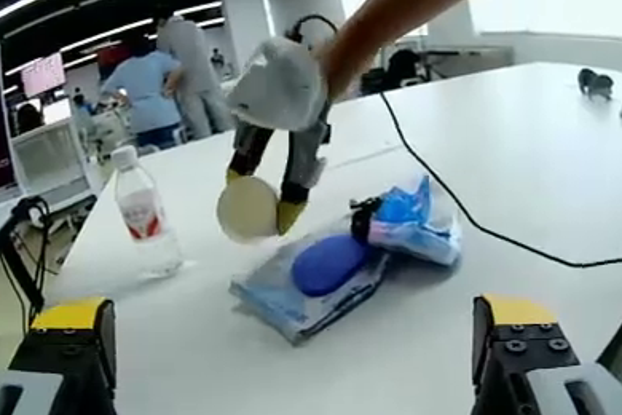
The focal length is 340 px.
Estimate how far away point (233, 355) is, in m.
0.277
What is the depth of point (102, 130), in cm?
433.3
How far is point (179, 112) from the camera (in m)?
2.721
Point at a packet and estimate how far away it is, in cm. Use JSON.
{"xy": [292, 294], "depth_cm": 33.6}
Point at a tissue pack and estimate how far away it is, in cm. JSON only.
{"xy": [410, 222], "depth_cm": 33.1}
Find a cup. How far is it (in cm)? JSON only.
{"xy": [249, 209], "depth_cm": 35.3}
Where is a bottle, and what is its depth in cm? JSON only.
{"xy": [144, 214], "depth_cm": 39.0}
